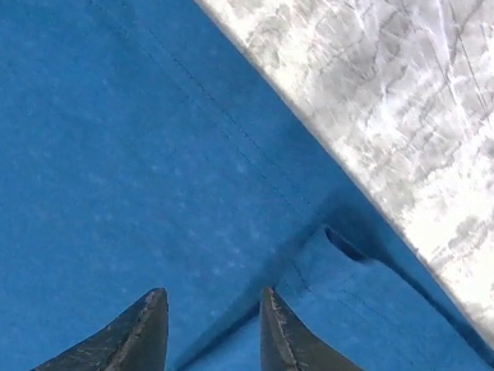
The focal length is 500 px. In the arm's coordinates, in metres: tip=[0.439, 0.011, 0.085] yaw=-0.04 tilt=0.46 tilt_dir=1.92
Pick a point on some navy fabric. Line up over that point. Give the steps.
Navy fabric: pixel (45, 146)
Where the gripper would land: (249, 213)
Error right in the picture ~ -0.088 m
Error up in the picture ~ 0.024 m
Picture right, in the arm's axes = (cos(yaw), sin(yaw)) = (cos(-0.04), sin(-0.04)) = (0.999, -0.040)
Picture up, in the arm's axes = (-sin(yaw), cos(yaw)) = (0.040, 0.999)
Move = error right * picture right + error up * picture up = -0.088 * (0.999, -0.040) + 0.024 * (0.040, 0.999) = (-0.087, 0.027) m
Goal = tip + move = (0.439, 0.011) + (-0.087, 0.027) = (0.352, 0.038) m
Length of the move = sqrt((-0.087)**2 + 0.027**2) = 0.091 m
Already lined up (within 0.02 m)? 0.091 >= 0.02, so no
